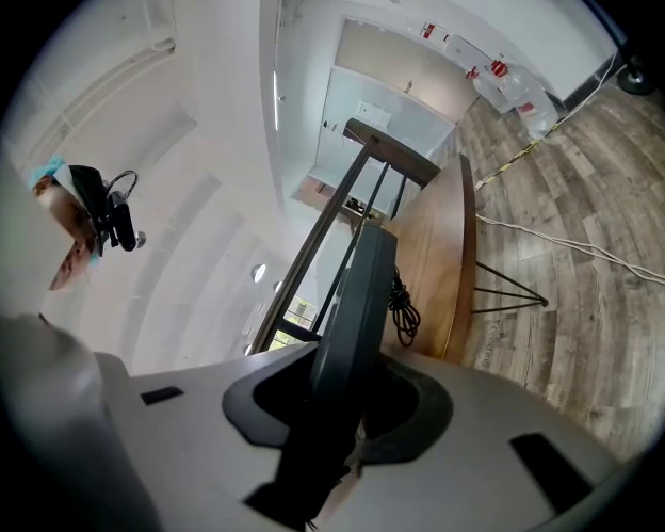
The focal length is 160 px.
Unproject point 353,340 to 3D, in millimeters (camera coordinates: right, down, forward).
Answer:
(9, 33, 68)

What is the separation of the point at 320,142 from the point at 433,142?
8.009ft

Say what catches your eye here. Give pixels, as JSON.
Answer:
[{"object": "keyboard", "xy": [356, 305]}, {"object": "table", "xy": [431, 261]}]

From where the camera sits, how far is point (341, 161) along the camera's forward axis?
11.677 feet

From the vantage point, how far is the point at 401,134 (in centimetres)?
238.0

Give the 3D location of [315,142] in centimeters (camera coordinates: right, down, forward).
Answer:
(-40.7, -291.2, 326.7)

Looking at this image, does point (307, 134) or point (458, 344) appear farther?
point (307, 134)

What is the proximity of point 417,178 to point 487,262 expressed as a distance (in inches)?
34.12

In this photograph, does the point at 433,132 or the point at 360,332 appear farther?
the point at 433,132

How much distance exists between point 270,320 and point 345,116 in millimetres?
3668

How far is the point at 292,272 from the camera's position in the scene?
0.766 metres

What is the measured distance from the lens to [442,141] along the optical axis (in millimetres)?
2090

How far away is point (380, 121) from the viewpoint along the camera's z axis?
2.309 m

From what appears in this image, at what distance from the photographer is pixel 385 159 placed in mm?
1154

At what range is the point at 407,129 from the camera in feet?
7.308

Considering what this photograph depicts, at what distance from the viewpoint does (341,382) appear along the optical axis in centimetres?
6.5

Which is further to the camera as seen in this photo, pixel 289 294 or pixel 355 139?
pixel 355 139

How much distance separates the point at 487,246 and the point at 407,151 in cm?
104.2
